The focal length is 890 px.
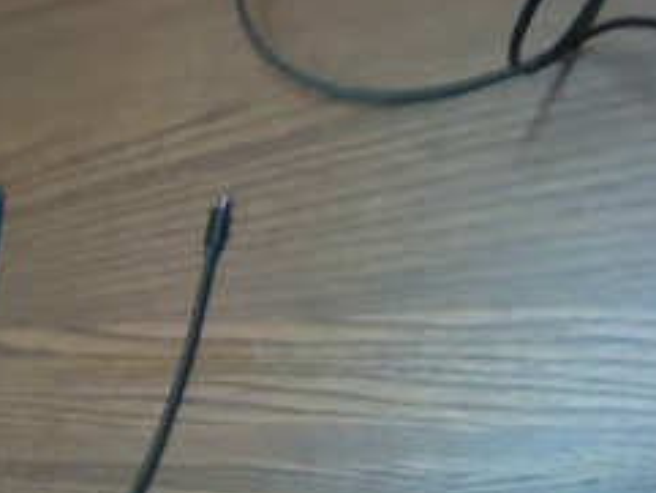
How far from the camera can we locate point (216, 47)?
497 mm

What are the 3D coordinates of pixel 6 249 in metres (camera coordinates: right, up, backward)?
(-0.188, -0.002, -0.502)

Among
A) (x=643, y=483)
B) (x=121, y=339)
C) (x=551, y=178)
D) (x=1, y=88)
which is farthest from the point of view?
(x=1, y=88)

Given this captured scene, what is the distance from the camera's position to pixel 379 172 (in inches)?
17.46

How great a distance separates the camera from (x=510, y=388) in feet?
1.294

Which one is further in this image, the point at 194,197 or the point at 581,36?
the point at 194,197

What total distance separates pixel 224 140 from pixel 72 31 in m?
0.138

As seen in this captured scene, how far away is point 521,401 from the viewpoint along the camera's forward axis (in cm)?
39.2

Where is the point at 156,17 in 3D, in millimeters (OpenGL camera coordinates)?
(-102, 134, -516)

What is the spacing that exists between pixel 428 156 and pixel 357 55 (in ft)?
0.233

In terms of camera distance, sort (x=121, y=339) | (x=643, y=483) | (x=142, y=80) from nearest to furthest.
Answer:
(x=643, y=483), (x=121, y=339), (x=142, y=80)

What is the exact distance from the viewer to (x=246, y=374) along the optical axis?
43.4 cm

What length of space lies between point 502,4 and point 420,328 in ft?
0.547

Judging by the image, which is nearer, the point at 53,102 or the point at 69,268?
the point at 69,268

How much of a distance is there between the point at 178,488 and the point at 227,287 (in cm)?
10.4

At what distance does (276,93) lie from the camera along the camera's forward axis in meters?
0.476

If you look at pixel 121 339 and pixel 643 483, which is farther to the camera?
pixel 121 339

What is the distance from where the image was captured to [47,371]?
1.540 ft

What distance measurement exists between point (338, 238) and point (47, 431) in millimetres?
187

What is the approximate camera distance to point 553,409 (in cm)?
38.7

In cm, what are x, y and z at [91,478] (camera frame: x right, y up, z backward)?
(-12.3, -12.0, -44.3)

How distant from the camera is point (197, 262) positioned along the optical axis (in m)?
0.461

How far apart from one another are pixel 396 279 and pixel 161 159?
15.2 centimetres
